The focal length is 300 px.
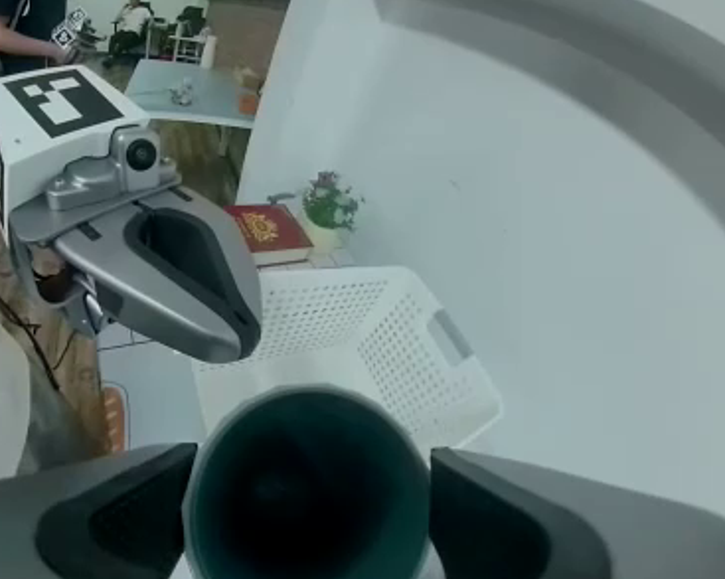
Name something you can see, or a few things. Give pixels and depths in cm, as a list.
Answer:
- cup (305, 514): 10.3 cm

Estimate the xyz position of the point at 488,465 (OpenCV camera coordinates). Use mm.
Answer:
(34, 45, 69)

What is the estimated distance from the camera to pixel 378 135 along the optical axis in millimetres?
910

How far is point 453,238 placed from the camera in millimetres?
732

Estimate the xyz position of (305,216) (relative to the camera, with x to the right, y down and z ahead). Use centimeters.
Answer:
(-13.7, -17.9, 70.4)

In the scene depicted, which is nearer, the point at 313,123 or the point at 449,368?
the point at 449,368

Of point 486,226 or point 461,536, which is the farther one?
point 486,226

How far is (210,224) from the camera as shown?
0.15 metres

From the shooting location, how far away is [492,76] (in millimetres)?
591

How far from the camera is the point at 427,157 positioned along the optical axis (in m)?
0.77

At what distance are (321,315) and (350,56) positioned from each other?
939 millimetres

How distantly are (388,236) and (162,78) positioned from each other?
169.4 cm

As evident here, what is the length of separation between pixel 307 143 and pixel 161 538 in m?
1.18

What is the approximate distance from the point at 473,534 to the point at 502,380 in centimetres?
64.5

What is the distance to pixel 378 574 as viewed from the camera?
0.252 feet

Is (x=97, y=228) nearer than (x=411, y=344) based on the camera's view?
Yes

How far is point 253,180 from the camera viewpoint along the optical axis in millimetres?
1259

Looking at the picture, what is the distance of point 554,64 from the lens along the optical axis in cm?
47.7
